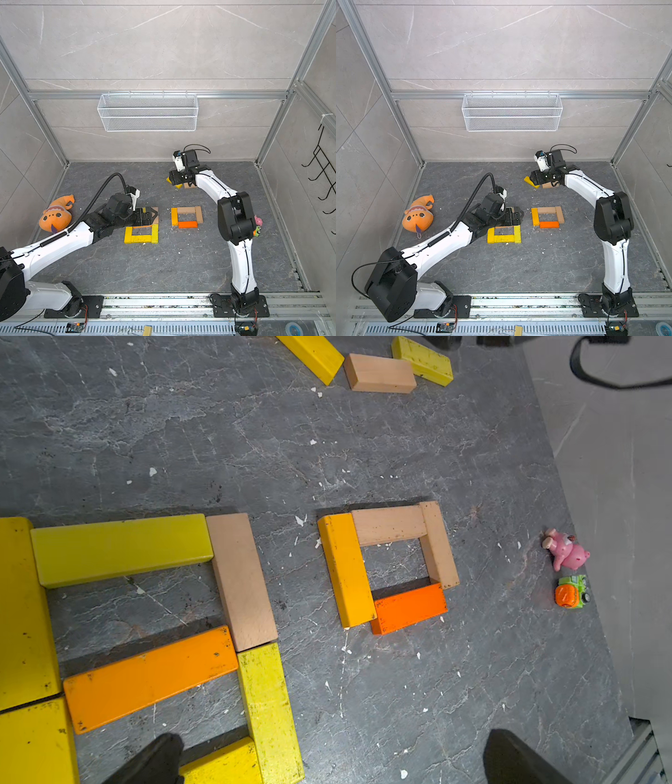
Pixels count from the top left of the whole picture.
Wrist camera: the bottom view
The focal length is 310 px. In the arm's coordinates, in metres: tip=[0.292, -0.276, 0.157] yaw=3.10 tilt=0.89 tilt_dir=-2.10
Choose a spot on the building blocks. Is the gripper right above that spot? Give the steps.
Building blocks: at (149, 679)
Where the gripper would land: (230, 712)
Offset right in the image ≈ -0.050 m
Offset up in the image ≈ 0.020 m
Image right, in the arm's axes = (cos(yaw), sin(yaw)) = (cos(3.10), sin(3.10)) = (-0.999, 0.042)
Image up, in the arm's axes = (-sin(yaw), cos(yaw)) = (-0.042, -0.999)
Move = offset right × image right + offset up × image up = -0.050 × (-0.999, 0.042) + 0.020 × (-0.042, -0.999) = (0.049, -0.022) m
New position = tip + move = (0.292, -0.276) + (0.049, -0.022) = (0.341, -0.298) m
Length of the move = √(0.049² + (-0.022)²) = 0.054 m
Lined up (within 0.02 m)? 0.054 ≥ 0.02, so no
